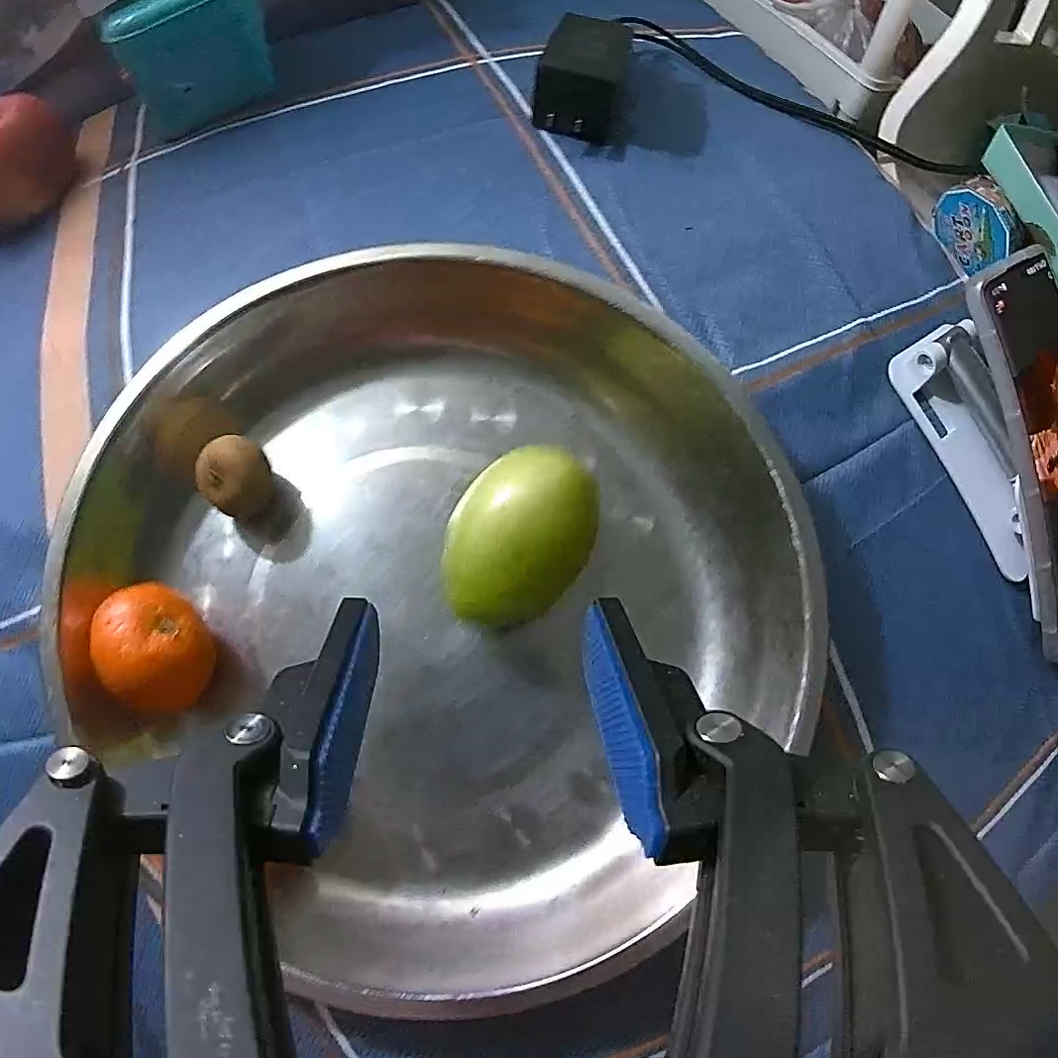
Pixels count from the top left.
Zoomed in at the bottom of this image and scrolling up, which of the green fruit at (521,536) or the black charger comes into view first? the green fruit
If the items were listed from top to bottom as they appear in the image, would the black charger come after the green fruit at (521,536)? no
